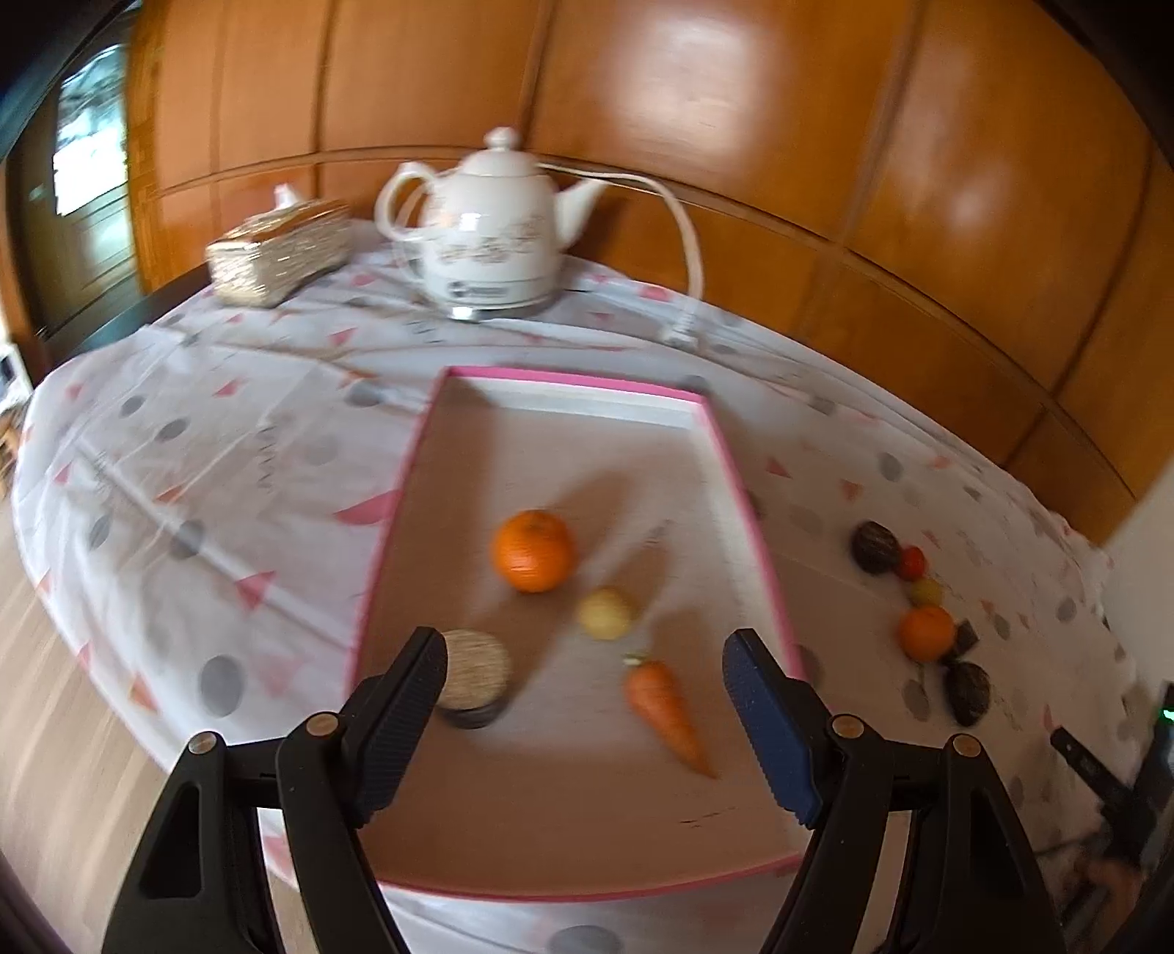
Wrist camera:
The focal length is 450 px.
If the items were listed from top to bottom as they appear in the image, would the white kettle come after the small yellow fruit at (602, 616)?
Answer:
no
To put the tissue box at (279, 249) dead centre, is aiming the camera a bit more to the right the correct fix?
Answer:
no
If an editor dragged the two together until they overlapped, respecting occlusion by depth, which of the small yellow fruit at (602, 616) or the white kettle would get covered?
Answer:
the white kettle
